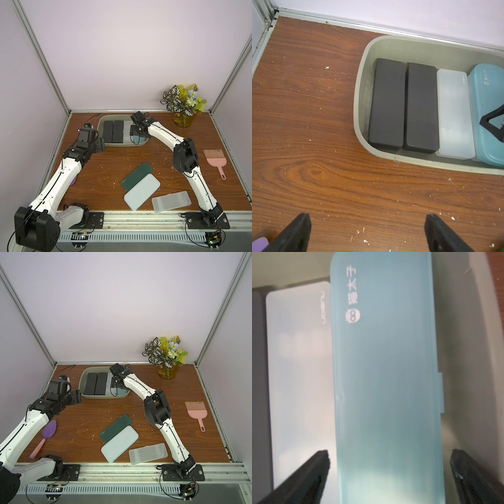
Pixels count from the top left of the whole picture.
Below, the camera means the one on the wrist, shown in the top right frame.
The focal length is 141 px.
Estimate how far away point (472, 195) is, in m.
0.283
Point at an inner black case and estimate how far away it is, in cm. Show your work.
Position in the image: (421, 107)
Opposite edges: (420, 152), (424, 64)
Apparent size = √((424 − 420)² + (152 − 64)²) = 88 px
Real size ≈ 19.5 cm
Depth = focal length × real size ÷ apparent size = 141 × 19.5 ÷ 88 = 31.2 cm
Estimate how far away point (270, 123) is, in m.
0.305
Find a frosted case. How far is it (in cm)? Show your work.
Position in the image: (453, 113)
Opposite edges: (456, 71), (456, 158)
Apparent size = 158 − 71 = 87 px
Real size ≈ 19.3 cm
Depth = focal length × real size ÷ apparent size = 141 × 19.3 ÷ 87 = 31.3 cm
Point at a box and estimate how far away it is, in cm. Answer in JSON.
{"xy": [427, 47], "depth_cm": 32.1}
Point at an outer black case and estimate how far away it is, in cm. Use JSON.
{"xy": [385, 102], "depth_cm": 29.7}
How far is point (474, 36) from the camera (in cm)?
42.1
